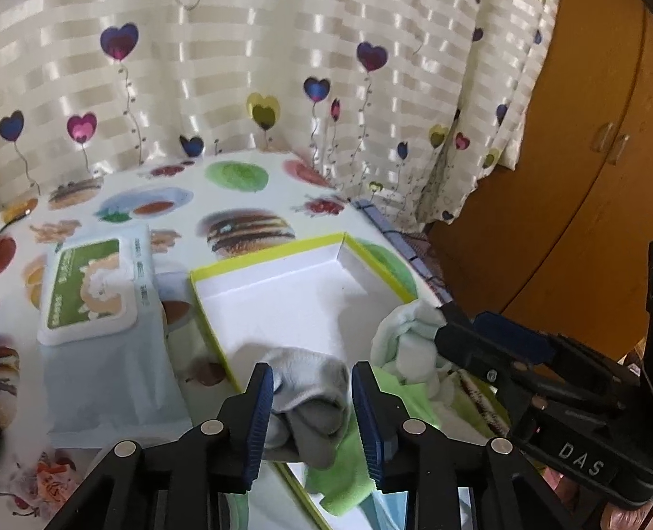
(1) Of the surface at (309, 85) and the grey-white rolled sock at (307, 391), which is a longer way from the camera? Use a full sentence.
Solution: Comparing the grey-white rolled sock at (307, 391) and the surface at (309, 85), the more distant object is the surface at (309, 85).
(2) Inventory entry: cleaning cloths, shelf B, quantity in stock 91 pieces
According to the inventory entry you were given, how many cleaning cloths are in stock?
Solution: There are 91 pieces in stock.
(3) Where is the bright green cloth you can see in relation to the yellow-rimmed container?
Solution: Partly inside it
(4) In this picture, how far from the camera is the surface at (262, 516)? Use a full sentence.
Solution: The distance between the lens and the surface at (262, 516) is 4.7 in.
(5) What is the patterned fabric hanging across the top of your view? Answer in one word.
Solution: Curtain
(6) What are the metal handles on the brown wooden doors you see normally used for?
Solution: Pulling the doors open
